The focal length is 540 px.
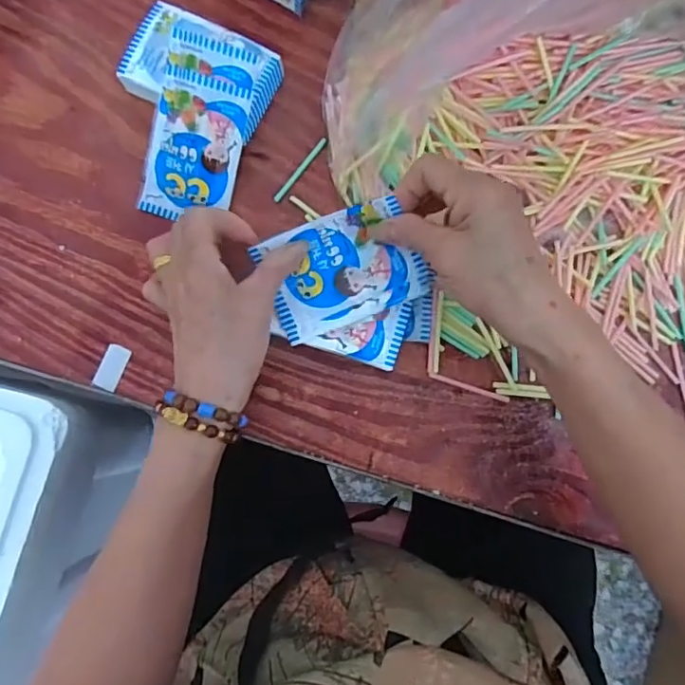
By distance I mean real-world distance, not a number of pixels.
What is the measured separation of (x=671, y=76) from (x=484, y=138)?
0.466 feet

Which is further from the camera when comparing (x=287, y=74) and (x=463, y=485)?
(x=287, y=74)

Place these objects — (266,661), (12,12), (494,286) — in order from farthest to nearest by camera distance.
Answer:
1. (12,12)
2. (266,661)
3. (494,286)

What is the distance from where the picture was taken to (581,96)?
40.5 cm

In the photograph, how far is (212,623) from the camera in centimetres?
45.7

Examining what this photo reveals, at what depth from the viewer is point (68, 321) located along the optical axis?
0.40 meters

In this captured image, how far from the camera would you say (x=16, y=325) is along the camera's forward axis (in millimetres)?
396

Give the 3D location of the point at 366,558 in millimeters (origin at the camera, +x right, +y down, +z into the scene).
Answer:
(20, 181, 450)

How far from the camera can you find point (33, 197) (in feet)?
1.35

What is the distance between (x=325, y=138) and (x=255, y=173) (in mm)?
61

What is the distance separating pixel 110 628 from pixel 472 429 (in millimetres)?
262

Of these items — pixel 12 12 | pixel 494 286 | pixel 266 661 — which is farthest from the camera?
pixel 12 12

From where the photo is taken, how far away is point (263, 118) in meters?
0.43

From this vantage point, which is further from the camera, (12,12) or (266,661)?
(12,12)

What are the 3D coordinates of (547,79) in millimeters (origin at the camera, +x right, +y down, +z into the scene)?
(157, -201, 410)

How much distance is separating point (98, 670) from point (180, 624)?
49 millimetres

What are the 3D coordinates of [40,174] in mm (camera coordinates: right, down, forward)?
(-231, -129, 411)

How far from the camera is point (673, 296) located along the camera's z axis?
1.371 feet

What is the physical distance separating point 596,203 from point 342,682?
373mm

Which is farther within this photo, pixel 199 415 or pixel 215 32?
pixel 215 32

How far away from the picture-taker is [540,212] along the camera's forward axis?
40.9cm

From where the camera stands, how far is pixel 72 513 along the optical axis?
42.3 centimetres

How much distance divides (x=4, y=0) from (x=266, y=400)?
381 mm
